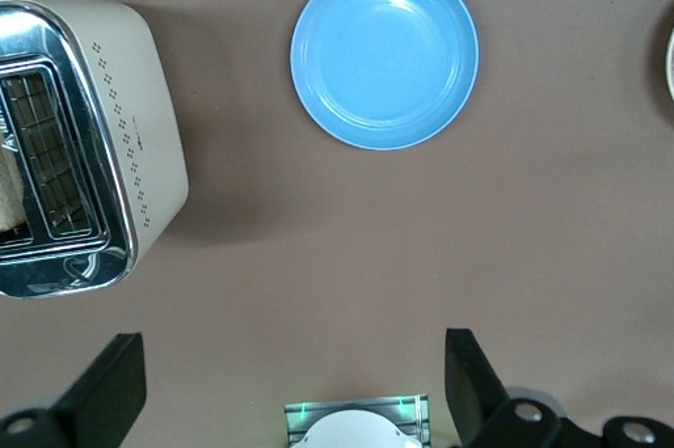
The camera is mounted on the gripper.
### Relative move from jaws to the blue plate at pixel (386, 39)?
Right by 69 mm, up by 146 mm and forward by 394 mm

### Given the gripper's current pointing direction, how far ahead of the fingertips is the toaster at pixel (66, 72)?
232 mm

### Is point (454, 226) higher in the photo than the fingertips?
Yes

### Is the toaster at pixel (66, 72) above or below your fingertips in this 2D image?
Above

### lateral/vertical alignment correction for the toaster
Left by 193 mm and up by 101 mm

